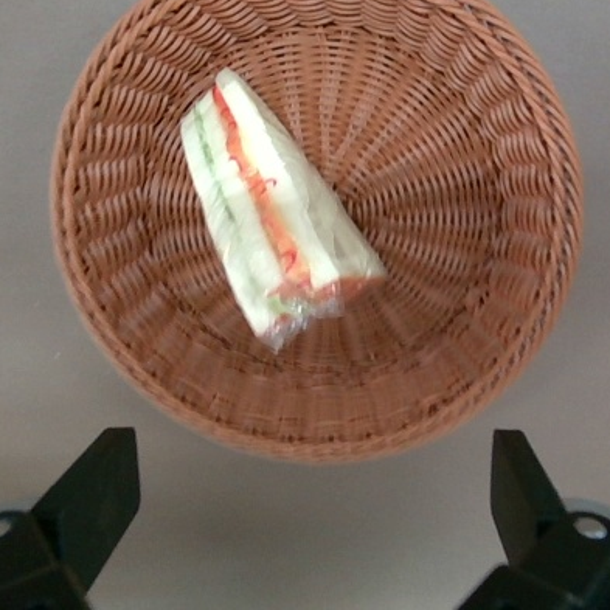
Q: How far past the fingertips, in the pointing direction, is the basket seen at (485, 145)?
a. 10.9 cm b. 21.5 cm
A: b
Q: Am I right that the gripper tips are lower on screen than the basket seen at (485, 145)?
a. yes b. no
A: a
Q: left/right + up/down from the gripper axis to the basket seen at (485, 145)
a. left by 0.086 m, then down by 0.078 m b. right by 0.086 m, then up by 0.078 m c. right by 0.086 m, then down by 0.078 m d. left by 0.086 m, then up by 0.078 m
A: b
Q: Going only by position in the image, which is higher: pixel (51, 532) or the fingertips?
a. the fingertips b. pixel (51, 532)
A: a
